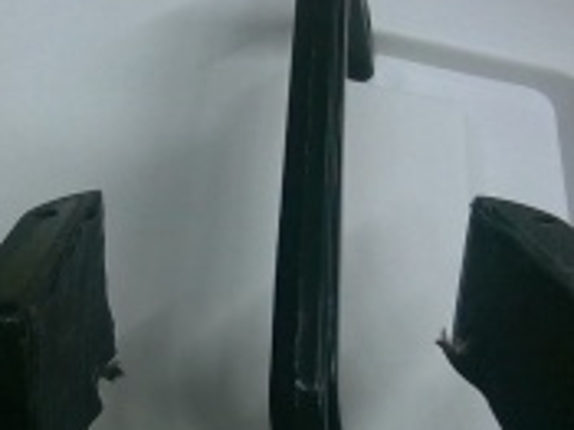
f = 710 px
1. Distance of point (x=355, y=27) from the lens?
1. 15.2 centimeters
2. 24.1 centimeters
1.
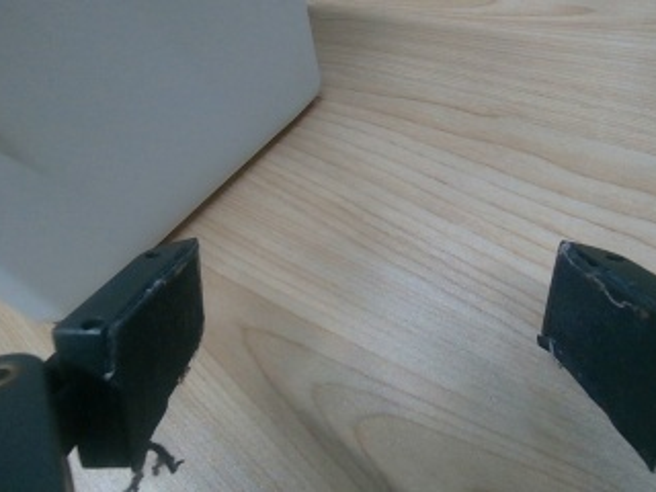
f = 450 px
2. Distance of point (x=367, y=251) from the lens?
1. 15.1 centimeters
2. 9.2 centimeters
1.
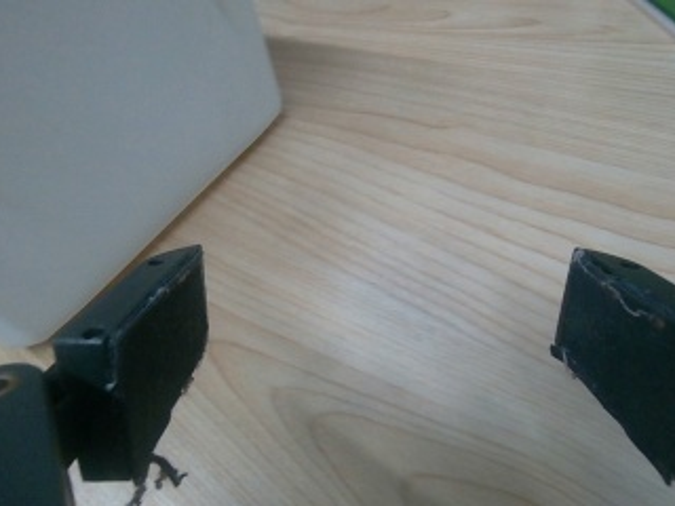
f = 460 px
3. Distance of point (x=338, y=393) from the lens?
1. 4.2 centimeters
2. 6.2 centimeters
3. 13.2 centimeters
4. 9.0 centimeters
3.
